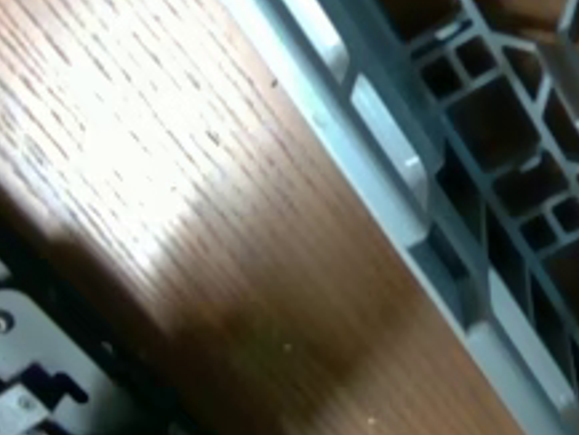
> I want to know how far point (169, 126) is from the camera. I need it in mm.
Approximately 322 mm.
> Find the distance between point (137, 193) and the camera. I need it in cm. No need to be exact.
Approximately 34 cm.
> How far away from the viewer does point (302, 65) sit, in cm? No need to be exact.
Approximately 20 cm.
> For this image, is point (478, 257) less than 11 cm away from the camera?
No.
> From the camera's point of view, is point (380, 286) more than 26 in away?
No.
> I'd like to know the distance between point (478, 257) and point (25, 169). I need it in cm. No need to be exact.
Approximately 18 cm.
